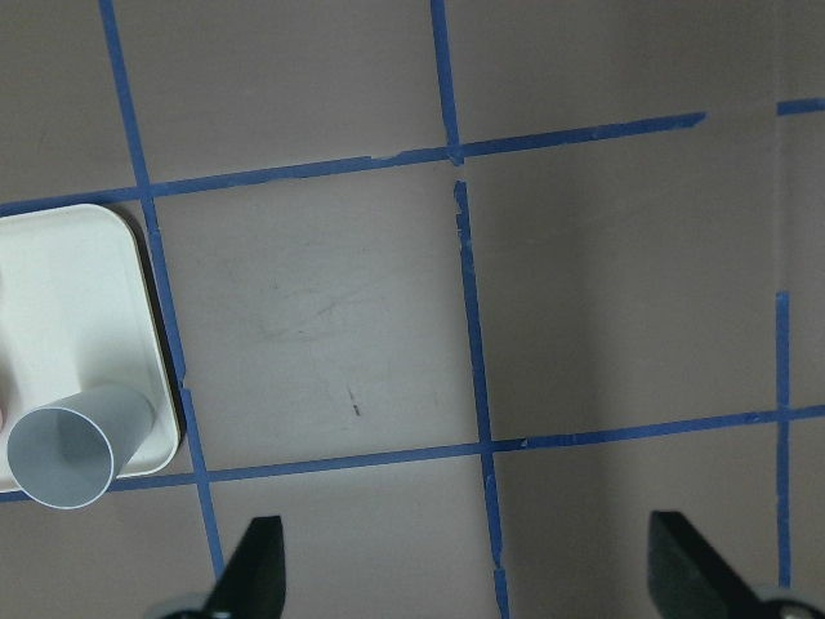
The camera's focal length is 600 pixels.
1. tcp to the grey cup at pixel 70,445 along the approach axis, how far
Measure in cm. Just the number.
29.7
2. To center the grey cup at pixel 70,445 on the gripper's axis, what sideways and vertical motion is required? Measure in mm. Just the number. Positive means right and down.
-285, 81
